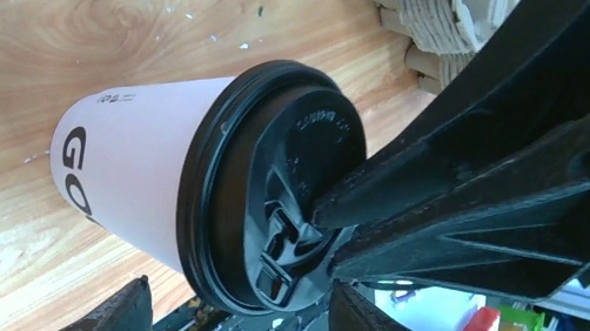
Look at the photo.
Which side should I shove the cup from, right or left, so it slides out of the frame across the closer side edge?

Right

Would nudging the camera leftward bring the cup closer to the middle of the view?

Yes

